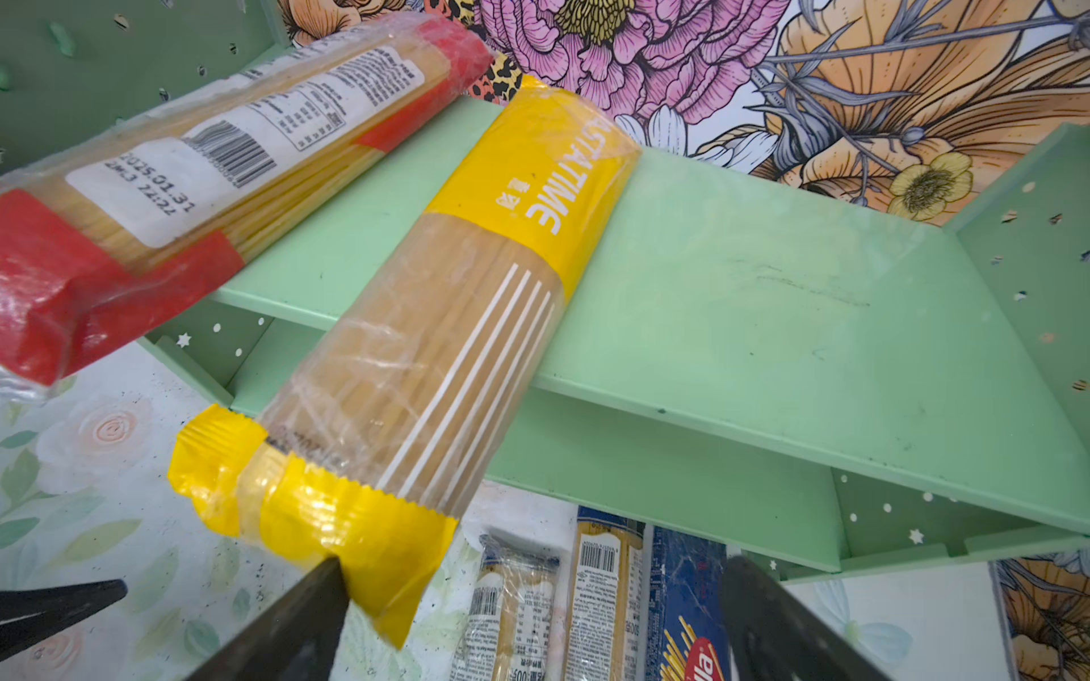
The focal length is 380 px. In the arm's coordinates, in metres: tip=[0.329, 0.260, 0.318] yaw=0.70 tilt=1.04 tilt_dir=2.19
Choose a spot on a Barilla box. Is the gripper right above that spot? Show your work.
Barilla box: at (687, 627)
Spot straight below the gripper: (487, 608)
Gap right in the image ~ 0.174 m
Gap up in the image ~ -0.015 m
Image right, in the arm's axes = (cos(yaw), sin(yaw)) = (cos(0.70), sin(0.70)) = (0.765, 0.644)
Image up, in the arm's axes = (-sin(yaw), cos(yaw)) = (-0.644, 0.765)
Move = gap right * image right + gap up * image up = 0.174 * (0.765, 0.644) + (-0.015) * (-0.644, 0.765) = (0.143, 0.101) m
Goal = tip + move = (0.329, 0.260) + (0.143, 0.101) = (0.472, 0.361) m
Distance to move = sqrt(0.143**2 + 0.101**2) = 0.175 m
Lined up (within 0.02 m)? 0.175 >= 0.02, so no
